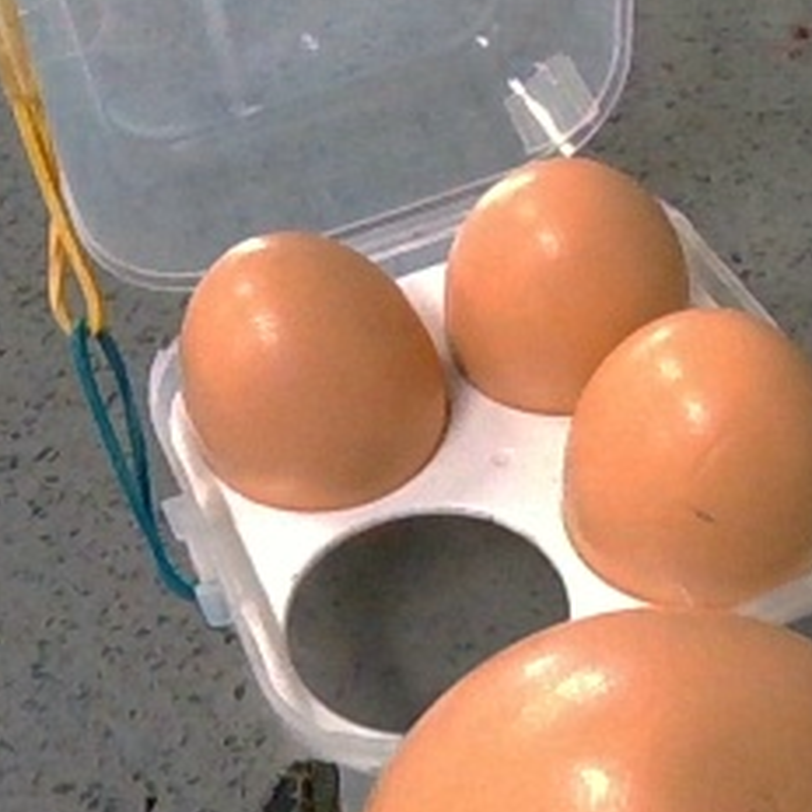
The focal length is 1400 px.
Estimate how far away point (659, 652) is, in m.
0.09
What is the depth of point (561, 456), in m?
0.22
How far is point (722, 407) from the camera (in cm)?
19.1
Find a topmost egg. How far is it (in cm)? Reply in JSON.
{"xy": [568, 257], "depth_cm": 22.0}
